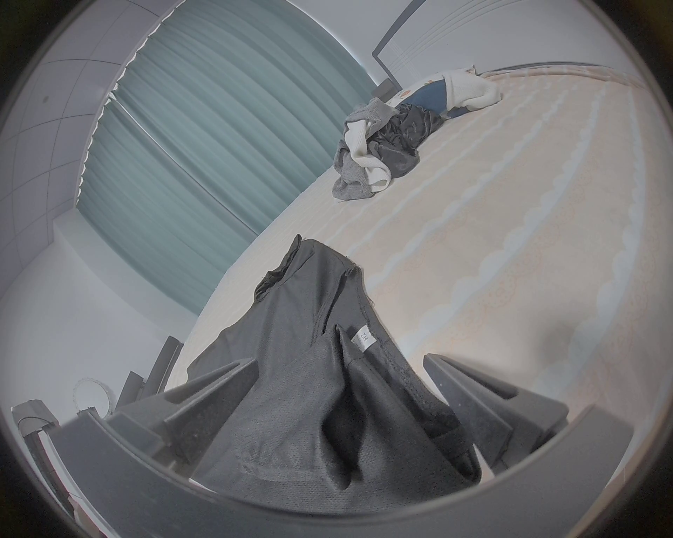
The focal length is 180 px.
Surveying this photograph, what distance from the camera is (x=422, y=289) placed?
0.14 m

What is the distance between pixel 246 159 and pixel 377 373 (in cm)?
182.0

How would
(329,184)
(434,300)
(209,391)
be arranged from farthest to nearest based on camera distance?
(329,184) > (434,300) > (209,391)

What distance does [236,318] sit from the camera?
43.5 centimetres

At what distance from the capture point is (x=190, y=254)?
1.71m

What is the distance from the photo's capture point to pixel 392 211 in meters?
0.24

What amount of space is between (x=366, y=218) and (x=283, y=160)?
151.5cm

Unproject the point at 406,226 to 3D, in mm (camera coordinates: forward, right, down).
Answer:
(200, 81, -49)

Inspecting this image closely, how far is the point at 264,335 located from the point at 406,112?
0.54 meters

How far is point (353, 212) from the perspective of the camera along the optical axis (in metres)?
0.33

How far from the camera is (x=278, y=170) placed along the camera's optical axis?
4.745 feet

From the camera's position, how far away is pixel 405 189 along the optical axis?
25.6cm

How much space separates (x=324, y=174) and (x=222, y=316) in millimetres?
1021

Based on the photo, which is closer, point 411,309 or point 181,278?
point 411,309

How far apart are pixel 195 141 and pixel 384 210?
1.94m

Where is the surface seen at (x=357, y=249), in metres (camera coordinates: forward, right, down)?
(0.242, 0.028, -0.026)

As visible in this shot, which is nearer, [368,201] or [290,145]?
[368,201]

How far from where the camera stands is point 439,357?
3.57 inches

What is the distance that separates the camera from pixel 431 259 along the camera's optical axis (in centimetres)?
14.8

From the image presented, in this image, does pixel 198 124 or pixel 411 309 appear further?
pixel 198 124

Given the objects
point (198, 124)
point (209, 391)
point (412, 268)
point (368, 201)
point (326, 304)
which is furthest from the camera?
point (198, 124)

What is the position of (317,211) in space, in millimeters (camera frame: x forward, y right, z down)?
(523, -56, -169)

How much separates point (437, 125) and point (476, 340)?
485 millimetres
